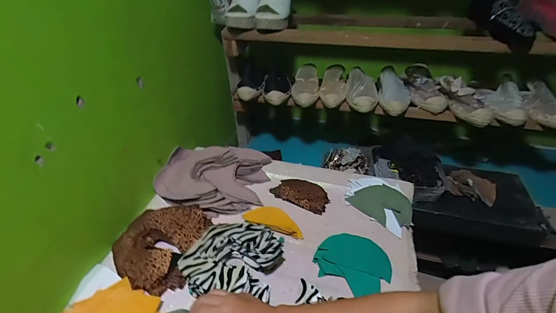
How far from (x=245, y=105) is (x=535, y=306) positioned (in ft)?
2.610

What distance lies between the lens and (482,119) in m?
0.727

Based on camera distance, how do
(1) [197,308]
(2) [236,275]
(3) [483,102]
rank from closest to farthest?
1. (1) [197,308]
2. (2) [236,275]
3. (3) [483,102]

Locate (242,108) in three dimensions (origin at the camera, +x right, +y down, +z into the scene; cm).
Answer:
(-11.2, -15.1, 93.2)

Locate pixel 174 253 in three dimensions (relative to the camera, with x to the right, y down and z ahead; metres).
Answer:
(-0.214, 0.199, 0.608)

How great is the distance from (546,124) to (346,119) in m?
0.616

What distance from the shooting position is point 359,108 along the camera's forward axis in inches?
31.41

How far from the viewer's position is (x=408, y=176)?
86.4 centimetres

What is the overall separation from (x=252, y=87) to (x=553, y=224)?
2.988ft

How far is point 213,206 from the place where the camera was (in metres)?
0.673

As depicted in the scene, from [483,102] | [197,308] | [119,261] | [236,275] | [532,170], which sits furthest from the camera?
[532,170]

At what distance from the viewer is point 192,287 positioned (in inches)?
21.21

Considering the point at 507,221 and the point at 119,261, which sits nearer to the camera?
the point at 119,261

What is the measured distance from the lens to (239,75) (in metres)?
0.947

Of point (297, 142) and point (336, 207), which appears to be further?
point (297, 142)

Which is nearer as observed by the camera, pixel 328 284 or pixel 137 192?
pixel 328 284

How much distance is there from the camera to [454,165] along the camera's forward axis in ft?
3.310

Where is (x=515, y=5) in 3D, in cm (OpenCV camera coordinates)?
(53.2, -33.7, 66.0)

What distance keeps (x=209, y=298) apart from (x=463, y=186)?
0.809 metres

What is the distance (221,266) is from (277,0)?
66.0 cm

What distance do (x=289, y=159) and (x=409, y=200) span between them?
0.500m

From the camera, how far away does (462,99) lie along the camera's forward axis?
0.776 m

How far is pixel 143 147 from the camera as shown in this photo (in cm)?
70.2
